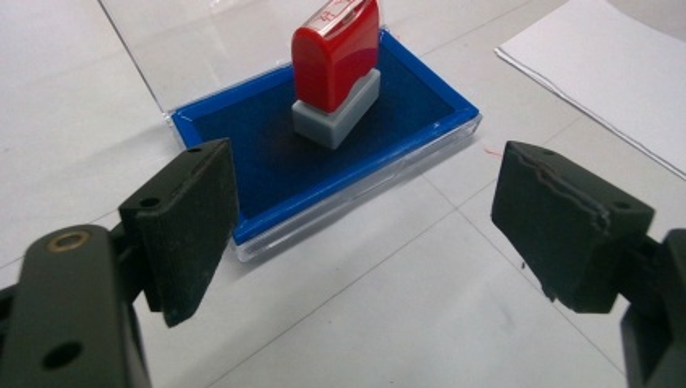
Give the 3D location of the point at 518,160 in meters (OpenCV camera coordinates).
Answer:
(0.046, -0.009, 0.091)

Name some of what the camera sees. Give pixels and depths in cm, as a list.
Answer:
- red stamp [337,55]: 13.5 cm

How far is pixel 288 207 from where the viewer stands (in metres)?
0.148

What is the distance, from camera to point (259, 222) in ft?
0.472

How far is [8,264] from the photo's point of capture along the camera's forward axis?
15.0cm

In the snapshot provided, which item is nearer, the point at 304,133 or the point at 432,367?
the point at 432,367

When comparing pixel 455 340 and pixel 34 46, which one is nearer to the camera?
pixel 455 340

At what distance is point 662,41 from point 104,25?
0.375m

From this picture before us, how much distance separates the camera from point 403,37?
0.233 metres

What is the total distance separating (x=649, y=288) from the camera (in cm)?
6.2

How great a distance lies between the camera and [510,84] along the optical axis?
21.0 cm

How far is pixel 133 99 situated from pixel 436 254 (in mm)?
188

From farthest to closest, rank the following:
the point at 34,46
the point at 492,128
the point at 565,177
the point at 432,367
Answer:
the point at 34,46, the point at 492,128, the point at 432,367, the point at 565,177

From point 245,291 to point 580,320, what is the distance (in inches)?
5.33

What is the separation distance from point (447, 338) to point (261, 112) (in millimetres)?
135

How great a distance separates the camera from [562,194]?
0.077 meters

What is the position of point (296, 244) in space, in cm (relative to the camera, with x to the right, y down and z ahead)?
(-2.0, 2.2, 15.6)

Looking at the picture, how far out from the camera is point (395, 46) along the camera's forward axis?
20.1 cm
